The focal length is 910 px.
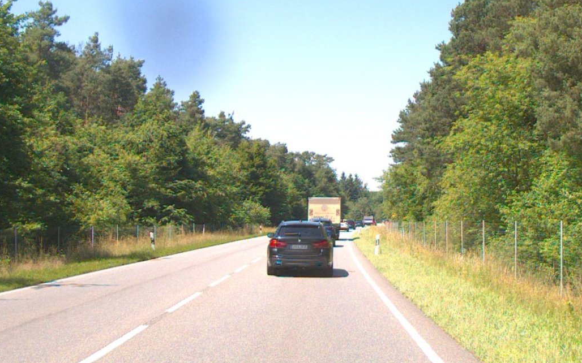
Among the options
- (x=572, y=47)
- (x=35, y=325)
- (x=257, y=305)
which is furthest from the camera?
(x=572, y=47)

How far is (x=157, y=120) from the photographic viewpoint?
80677mm

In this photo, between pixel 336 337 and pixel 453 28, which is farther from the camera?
pixel 453 28

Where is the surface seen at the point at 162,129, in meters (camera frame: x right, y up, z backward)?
(-10.77, 4.14, -78.06)

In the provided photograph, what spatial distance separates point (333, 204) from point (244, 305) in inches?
2146

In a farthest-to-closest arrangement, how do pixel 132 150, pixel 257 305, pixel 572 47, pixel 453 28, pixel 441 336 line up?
1. pixel 132 150
2. pixel 453 28
3. pixel 572 47
4. pixel 257 305
5. pixel 441 336

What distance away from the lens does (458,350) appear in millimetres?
10795

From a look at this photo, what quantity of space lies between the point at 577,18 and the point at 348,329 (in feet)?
69.1

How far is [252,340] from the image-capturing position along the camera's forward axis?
11.6 m

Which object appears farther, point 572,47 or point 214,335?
point 572,47

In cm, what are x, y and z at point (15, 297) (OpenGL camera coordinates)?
(-544, -218, -1828)

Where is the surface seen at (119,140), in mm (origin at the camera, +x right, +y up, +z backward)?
(-14708, 3314, -79390)

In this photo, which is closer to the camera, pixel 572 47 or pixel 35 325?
pixel 35 325

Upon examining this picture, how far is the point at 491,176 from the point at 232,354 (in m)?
29.6

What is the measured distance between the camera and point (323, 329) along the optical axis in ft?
42.0

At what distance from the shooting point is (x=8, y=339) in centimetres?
1165

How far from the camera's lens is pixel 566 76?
30.7m

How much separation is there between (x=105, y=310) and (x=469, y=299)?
6694 millimetres

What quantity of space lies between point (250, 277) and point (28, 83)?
1457 centimetres

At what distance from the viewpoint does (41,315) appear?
1455cm

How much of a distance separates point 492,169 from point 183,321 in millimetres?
27524

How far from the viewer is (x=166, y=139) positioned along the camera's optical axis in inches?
3041

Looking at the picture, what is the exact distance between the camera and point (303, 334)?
12.3 metres
